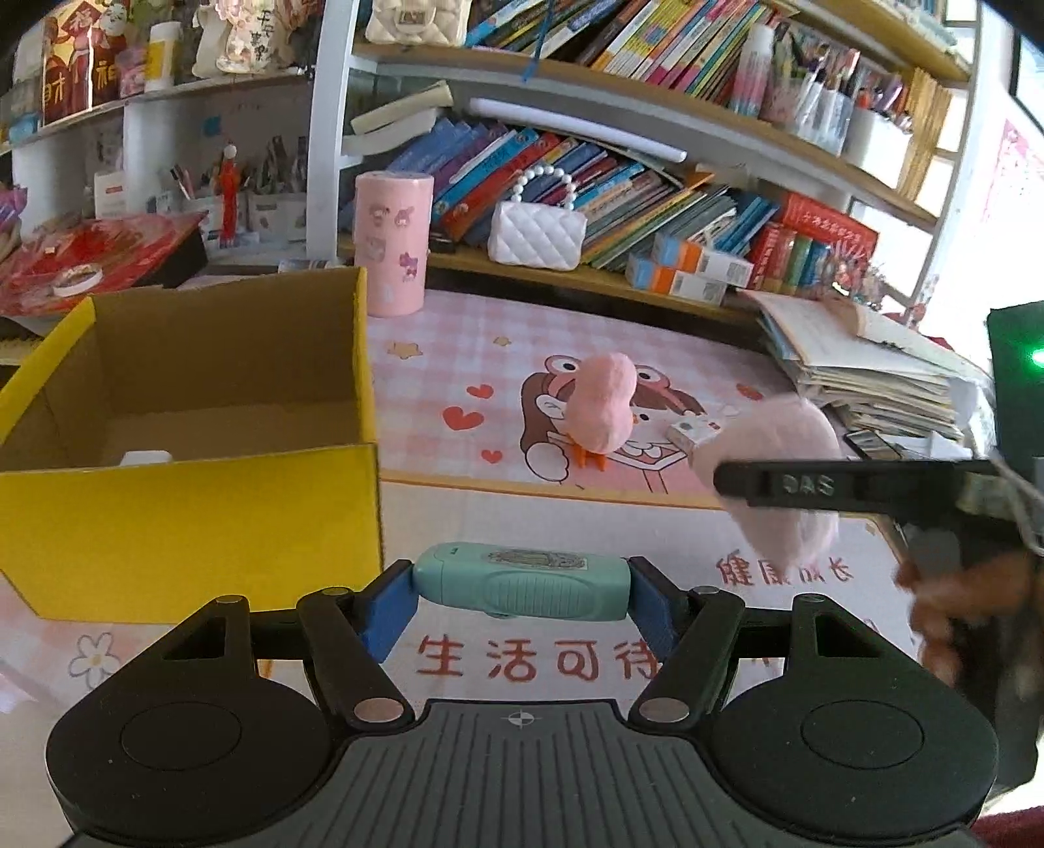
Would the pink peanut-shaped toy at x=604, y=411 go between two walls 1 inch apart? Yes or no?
No
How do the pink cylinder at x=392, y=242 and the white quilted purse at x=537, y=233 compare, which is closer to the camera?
pink cylinder
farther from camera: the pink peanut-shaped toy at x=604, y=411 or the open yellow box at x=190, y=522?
pink peanut-shaped toy
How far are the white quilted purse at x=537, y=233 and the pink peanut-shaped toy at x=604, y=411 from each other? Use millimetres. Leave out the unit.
359
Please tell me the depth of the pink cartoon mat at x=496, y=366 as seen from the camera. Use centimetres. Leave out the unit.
48.5
